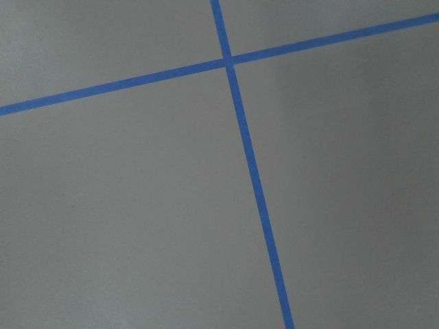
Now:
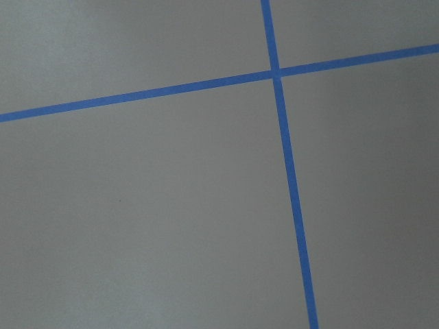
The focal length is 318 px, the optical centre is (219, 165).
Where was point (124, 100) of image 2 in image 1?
[69, 98]
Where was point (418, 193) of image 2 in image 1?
[375, 171]
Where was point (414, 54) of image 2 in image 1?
[361, 36]
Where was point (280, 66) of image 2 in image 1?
[232, 54]
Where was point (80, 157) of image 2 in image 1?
[25, 163]
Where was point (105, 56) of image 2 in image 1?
[45, 52]
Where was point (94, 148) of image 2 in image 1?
[40, 152]
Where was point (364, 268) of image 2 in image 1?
[331, 250]
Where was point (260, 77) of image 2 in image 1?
[212, 66]
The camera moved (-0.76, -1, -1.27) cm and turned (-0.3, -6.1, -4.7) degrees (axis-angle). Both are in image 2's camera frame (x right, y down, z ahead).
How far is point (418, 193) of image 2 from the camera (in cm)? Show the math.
In image 1: (375, 171)
Lens distortion: small
Corrected for the turn = (375, 171) rotated by (0.3, 6.1, 4.7) degrees = (418, 185)
Shift in y = 185 - 193 = -8 px, too small to triangulate
Estimated depth ≈ 36.3 cm
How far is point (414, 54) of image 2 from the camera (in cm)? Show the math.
In image 1: (361, 36)
Lens distortion: small
Corrected for the turn = (361, 36) rotated by (0.3, 6.1, 4.7) degrees = (415, 41)
Shift in y = 41 - 54 = -13 px
Pixels from centre = 41 - 165 = -124 px
Depth = (focal length · move down - pixels from centre · move ahead) / shift = (318 · (-1) - (-124) · (-1.27)) / (-13) = (-318 - 157.48) / (-13) = -475.48 / (-13) = 36.6 cm
